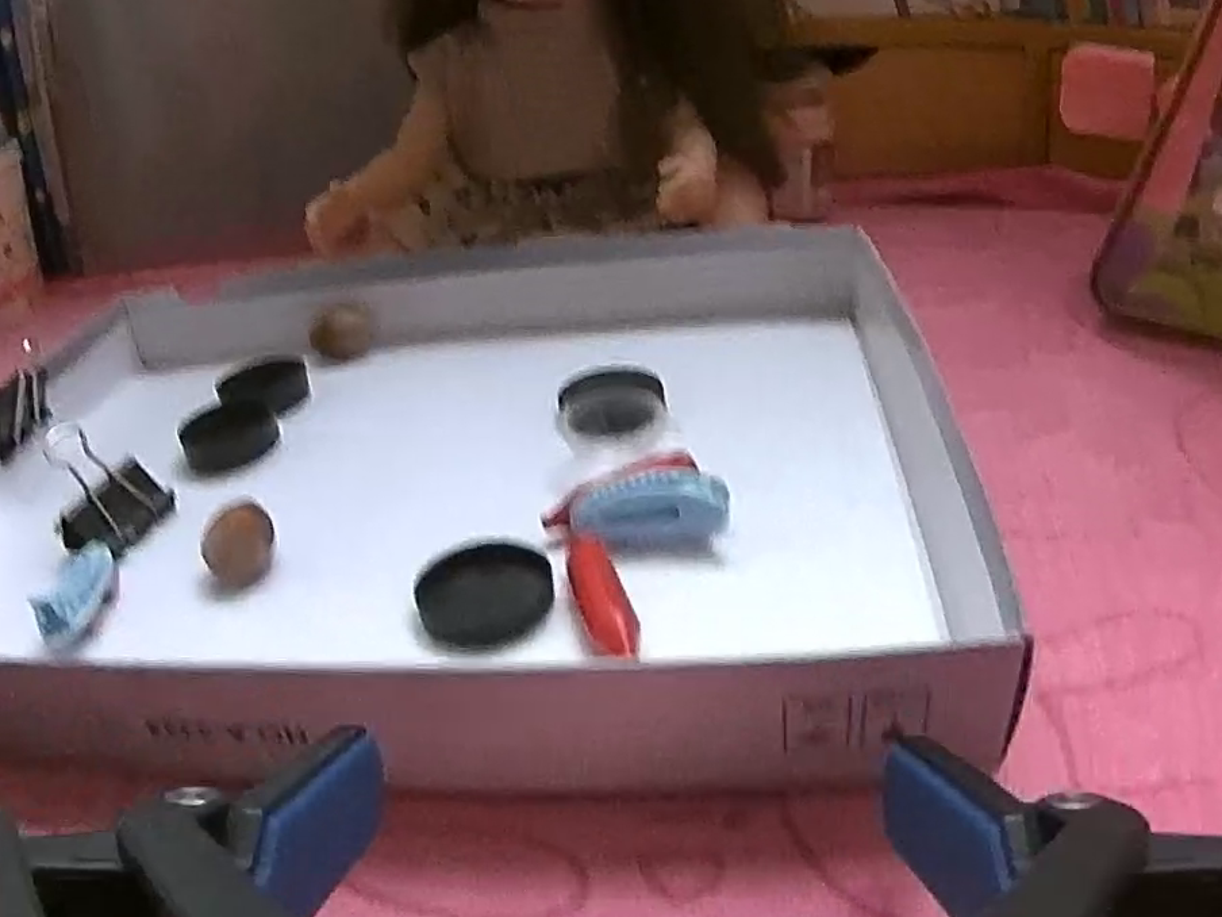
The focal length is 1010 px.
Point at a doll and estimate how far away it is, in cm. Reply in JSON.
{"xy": [542, 61], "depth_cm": 40.5}
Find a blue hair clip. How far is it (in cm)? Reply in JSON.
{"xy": [70, 593], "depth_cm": 23.5}
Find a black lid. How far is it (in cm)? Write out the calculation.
Pixel: (481, 593)
Edges: (415, 607), (554, 588)
Size in pixels = √((554 - 415)² + (607 - 588)²) = 140 px
Real size ≈ 3.3 cm
Distance = focal length × real size / size in pixels = 1010 × 3.3 / 140 = 23.8 cm
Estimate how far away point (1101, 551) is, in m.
0.235
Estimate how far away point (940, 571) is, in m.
0.227
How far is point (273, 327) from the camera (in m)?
0.375
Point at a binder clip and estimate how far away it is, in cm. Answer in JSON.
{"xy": [118, 499], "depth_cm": 27.2}
